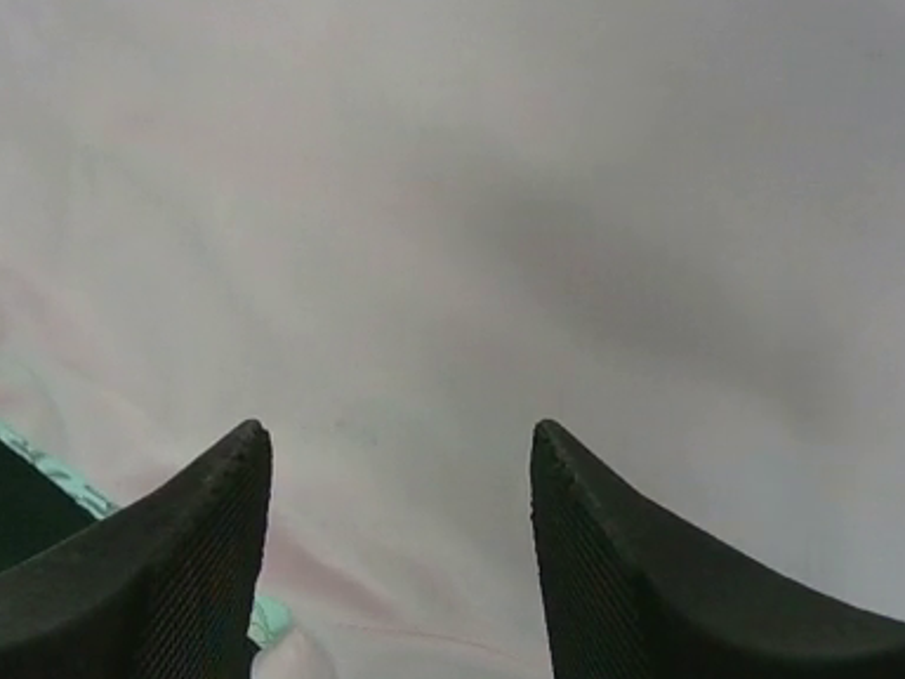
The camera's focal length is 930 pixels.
> Estimate how far the pink cloth at pixel <392, 102> sits to the left or right of the gripper tips. (Unit: m) Format: JSON Count right as positive.
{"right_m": -0.002}
> In this picture, how far from the camera is the pink cloth at pixel <392, 102> (m)? Format: JSON
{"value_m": 0.212}
